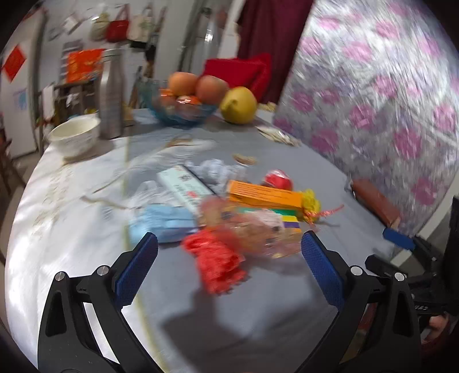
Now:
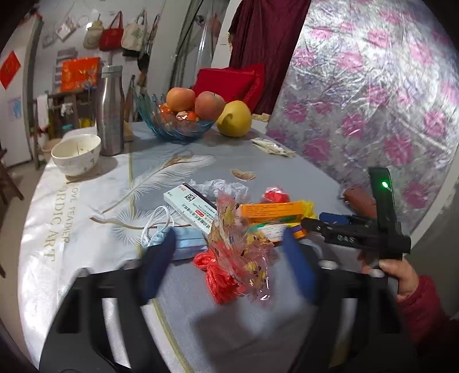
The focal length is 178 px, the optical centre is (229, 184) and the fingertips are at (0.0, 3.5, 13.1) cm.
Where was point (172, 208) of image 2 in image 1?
[164, 189]
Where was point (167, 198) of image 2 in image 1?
[160, 178]
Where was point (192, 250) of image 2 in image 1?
[180, 232]
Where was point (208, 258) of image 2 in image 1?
[200, 241]
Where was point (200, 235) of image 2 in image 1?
[191, 217]
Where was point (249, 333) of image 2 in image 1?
[235, 333]
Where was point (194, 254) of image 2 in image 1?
[183, 237]
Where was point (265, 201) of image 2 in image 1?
[264, 184]
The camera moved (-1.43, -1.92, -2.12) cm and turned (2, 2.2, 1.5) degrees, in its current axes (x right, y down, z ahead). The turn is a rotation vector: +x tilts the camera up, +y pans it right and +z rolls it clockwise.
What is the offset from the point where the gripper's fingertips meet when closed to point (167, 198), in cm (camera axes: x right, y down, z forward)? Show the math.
In image 1: (160, 178)
Lens distortion: too large to triangulate
Depth by eye ≈ 27.0 cm
Right of the camera ≈ -9.9 cm
Down from the camera ≈ 2.2 cm
Offset = (right, down, depth) - fingertips = (-9.9, 2.2, 27.0) - (0.0, 3.5, 13.1) = (-9.9, -1.3, 13.9) cm
Would the fingertips close on that exact spot? no
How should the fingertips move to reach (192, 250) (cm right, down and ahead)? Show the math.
In image 1: (180, 232)
Lens distortion: small
Without the rotation = (180, 232) rotated by (-2, -2.2, -1.5) degrees = (173, 241)
Parallax in x = 173 - 192 = -19 px
Pixels from centre = 173 - 229 = -56 px
Depth = (focal length * move right - pixels from centre * move ahead) / parallax = (178 * (-1.43) - (-56) * (-2.12)) / (-19) = (-254.54 - 118.72) / (-19) = -373.26 / (-19) = 19.6 cm
Right of the camera ≈ -4.5 cm
Down from the camera ≈ 7.7 cm
Offset = (right, down, depth) - fingertips = (-4.5, 7.7, 19.6) - (0.0, 3.5, 13.1) = (-4.5, 4.2, 6.5) cm
Would the fingertips close on that exact spot? no
